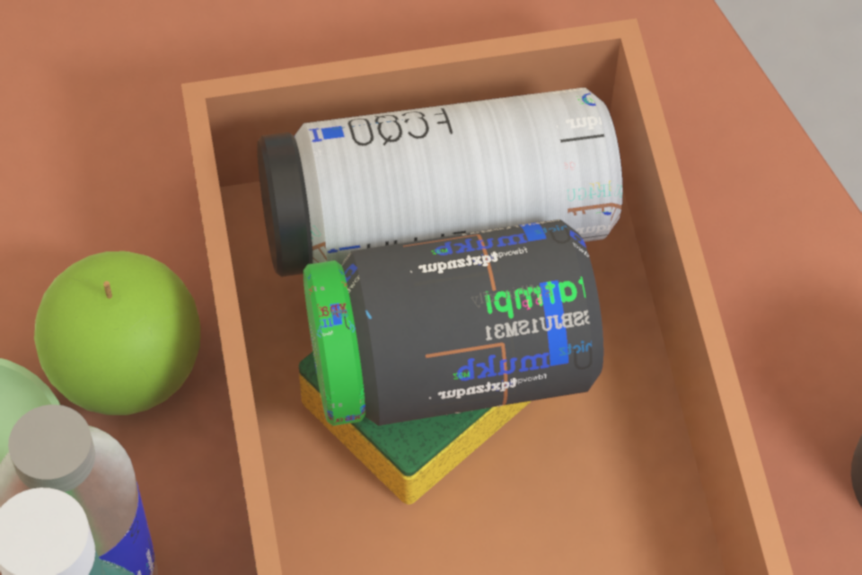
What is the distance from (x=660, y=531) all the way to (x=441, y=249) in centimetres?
15.8

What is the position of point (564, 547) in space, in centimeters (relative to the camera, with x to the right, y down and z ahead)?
(5.6, 10.8, 92.6)

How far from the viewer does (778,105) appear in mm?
1040

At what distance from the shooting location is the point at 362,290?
86.4 centimetres

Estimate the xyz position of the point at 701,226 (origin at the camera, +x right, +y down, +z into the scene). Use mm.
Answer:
(123, -27, 1007)

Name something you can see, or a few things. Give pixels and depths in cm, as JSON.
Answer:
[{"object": "bottle", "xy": [84, 475], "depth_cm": 81.2}]

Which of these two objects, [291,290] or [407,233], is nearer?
[407,233]

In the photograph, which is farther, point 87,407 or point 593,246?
point 593,246

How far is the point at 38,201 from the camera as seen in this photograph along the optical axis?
1009 millimetres

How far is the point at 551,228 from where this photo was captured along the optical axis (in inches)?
34.88

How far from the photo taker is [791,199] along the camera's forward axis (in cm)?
101.5

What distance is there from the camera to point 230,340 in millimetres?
891

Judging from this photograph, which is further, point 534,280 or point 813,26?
point 813,26

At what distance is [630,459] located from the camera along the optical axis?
94.7cm

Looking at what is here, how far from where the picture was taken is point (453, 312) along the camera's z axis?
86.2cm

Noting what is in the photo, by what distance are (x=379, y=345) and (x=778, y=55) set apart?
3.420 ft

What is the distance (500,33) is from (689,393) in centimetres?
21.8

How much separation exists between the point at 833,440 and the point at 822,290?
0.242 ft
